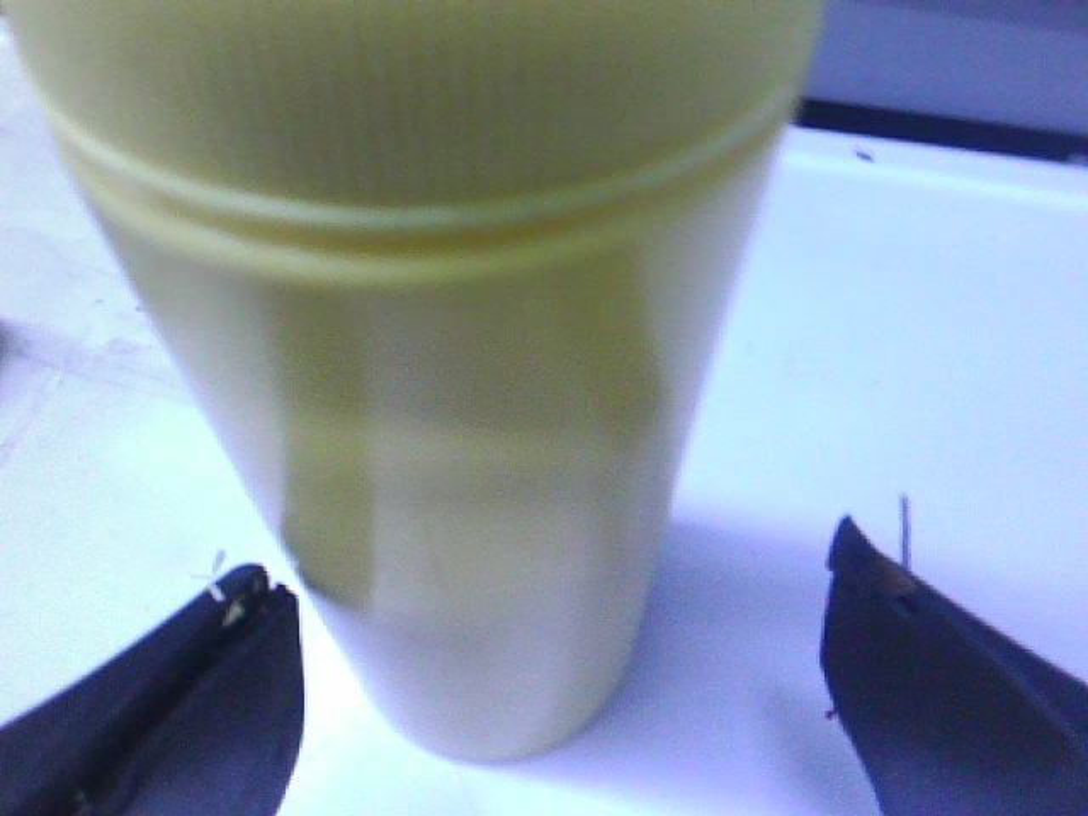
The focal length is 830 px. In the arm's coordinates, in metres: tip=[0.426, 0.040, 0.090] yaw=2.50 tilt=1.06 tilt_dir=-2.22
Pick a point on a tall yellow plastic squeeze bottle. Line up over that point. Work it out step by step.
Tall yellow plastic squeeze bottle: at (429, 237)
Spot straight below the gripper: (560, 618)
Offset right in the image ≈ -0.010 m
Offset up in the image ≈ 0.000 m
Image right, in the arm's axes = (cos(yaw), sin(yaw)) = (cos(2.50), sin(2.50)) = (-0.801, 0.598)
Image up, in the arm's axes = (-sin(yaw), cos(yaw)) = (-0.598, -0.801)
Move = offset right * image right + offset up * image up = -0.010 * (-0.801, 0.598) + 0.000 * (-0.598, -0.801) = (0.008, -0.006) m
Goal = tip + move = (0.426, 0.040) + (0.008, -0.006) = (0.434, 0.034) m
Length of the move = sqrt(0.008^2 + (-0.006)^2) = 0.010 m
Already lined up (within 0.02 m)? 0.010 < 0.02, so yes
